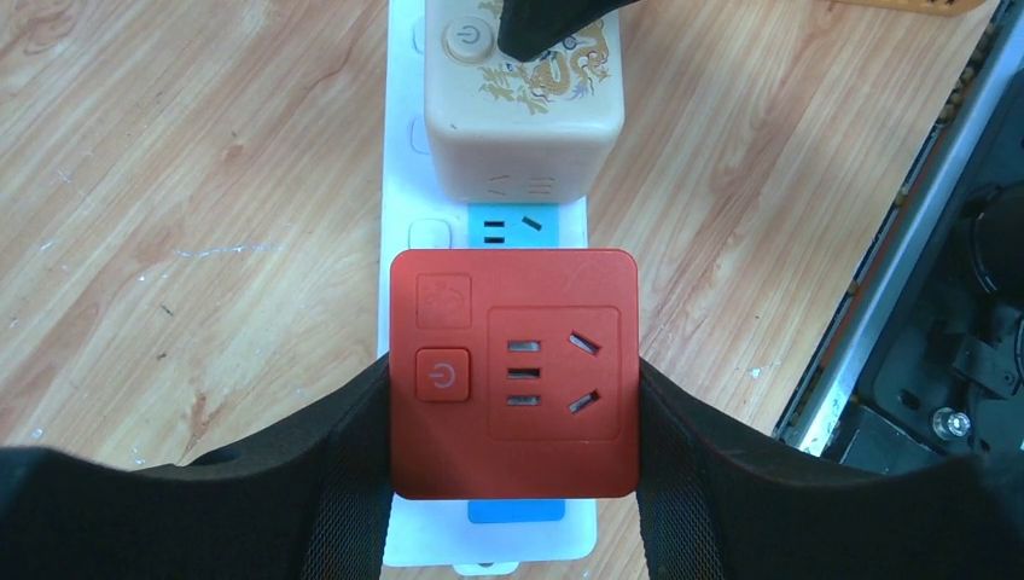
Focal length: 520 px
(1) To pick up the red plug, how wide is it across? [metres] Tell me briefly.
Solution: Approximately 0.058 m.
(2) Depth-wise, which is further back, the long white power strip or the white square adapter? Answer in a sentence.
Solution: The long white power strip is the farther one.
